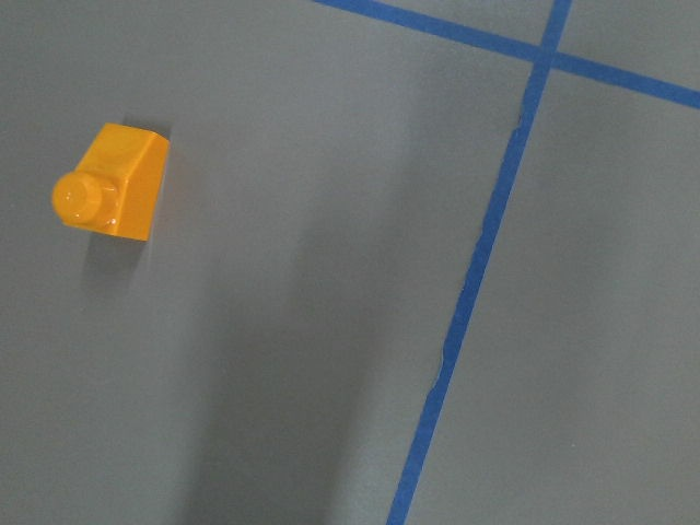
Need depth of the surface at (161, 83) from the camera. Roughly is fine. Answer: 31 centimetres
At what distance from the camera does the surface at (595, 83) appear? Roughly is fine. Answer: 29 centimetres
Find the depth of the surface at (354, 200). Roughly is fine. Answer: 30 centimetres
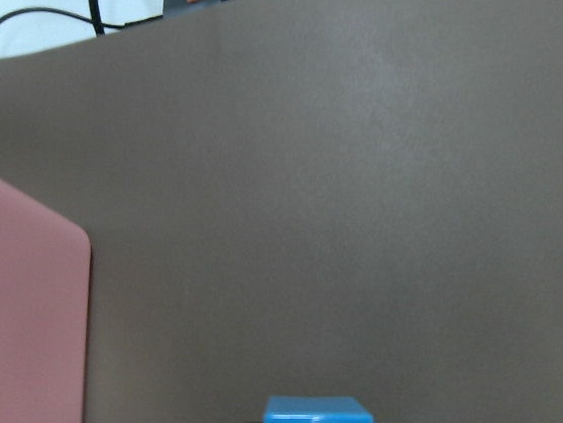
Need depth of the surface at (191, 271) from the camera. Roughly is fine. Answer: 20 centimetres
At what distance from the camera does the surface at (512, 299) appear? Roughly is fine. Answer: 18 centimetres
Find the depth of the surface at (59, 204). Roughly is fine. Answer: 22 centimetres
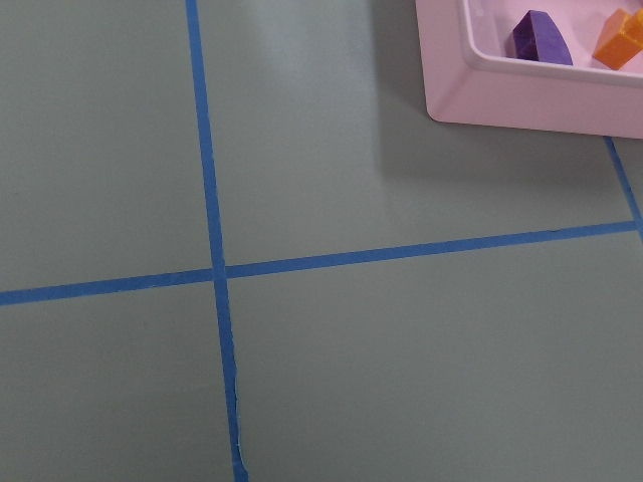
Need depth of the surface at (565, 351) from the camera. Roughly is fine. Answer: 40 centimetres
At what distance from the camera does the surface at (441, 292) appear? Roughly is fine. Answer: 39 centimetres
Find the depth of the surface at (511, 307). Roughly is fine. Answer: 40 centimetres
